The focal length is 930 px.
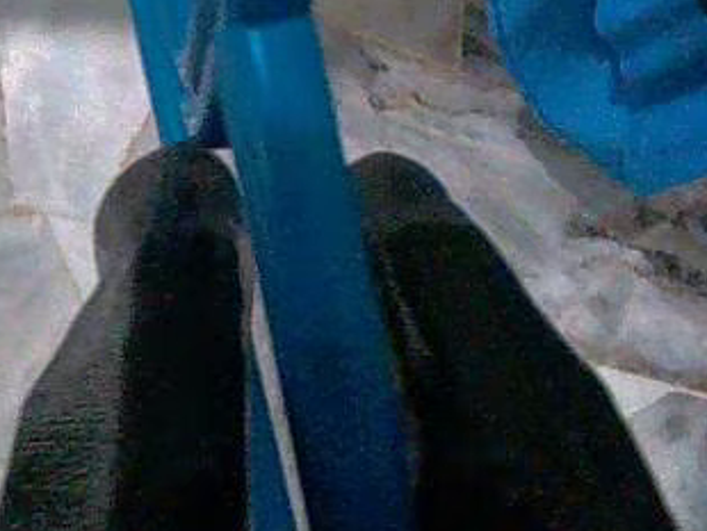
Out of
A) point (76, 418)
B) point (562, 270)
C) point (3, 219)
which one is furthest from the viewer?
point (562, 270)

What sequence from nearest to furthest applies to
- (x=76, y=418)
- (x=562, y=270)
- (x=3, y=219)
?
(x=76, y=418) < (x=3, y=219) < (x=562, y=270)

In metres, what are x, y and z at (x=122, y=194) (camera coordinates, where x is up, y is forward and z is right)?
(0.007, 0.097, -0.025)

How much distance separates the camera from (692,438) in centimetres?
105.8

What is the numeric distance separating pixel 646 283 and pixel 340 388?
1.075 metres

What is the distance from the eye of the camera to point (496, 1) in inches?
33.24

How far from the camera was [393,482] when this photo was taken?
0.217ft

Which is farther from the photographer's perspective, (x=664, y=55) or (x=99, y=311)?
(x=664, y=55)

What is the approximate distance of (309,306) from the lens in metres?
0.065

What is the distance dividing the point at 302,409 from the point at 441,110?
971 millimetres

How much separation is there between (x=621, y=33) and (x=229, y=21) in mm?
812

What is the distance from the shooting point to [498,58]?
1.079m

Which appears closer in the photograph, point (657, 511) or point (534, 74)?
point (657, 511)

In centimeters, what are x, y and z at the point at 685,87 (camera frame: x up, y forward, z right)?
(15.4, 83.1, 28.0)

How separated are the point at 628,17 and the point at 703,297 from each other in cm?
43.5

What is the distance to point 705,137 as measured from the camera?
85.5cm

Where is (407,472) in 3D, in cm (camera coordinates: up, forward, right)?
(-1.4, 6.7, 0.3)

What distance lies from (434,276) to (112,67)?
0.806m

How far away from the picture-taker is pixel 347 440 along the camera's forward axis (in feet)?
0.215

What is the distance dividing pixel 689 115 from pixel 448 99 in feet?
0.856

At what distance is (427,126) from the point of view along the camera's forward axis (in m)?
0.998

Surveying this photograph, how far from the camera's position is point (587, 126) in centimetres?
89.4
